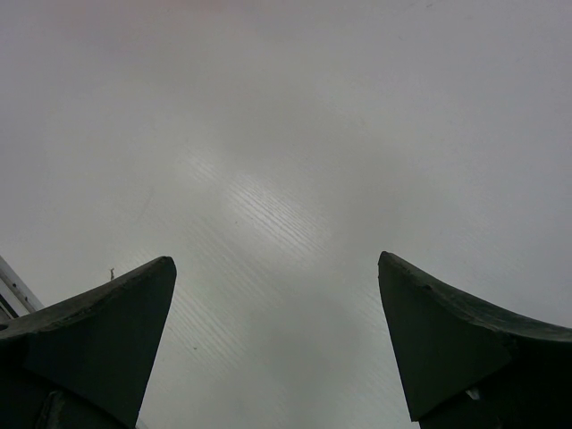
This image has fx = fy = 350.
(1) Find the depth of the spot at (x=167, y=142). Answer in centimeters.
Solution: It's 38.3 centimeters away.
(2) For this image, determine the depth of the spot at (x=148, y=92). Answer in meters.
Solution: Somewhere near 0.404 meters.
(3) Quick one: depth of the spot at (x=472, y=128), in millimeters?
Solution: About 336 millimeters from the camera.
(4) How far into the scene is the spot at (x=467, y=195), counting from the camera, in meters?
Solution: Depth: 0.321 meters.
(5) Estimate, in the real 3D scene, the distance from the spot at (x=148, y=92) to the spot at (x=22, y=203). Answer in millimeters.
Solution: 188 millimeters
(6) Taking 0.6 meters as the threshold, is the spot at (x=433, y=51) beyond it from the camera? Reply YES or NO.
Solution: NO
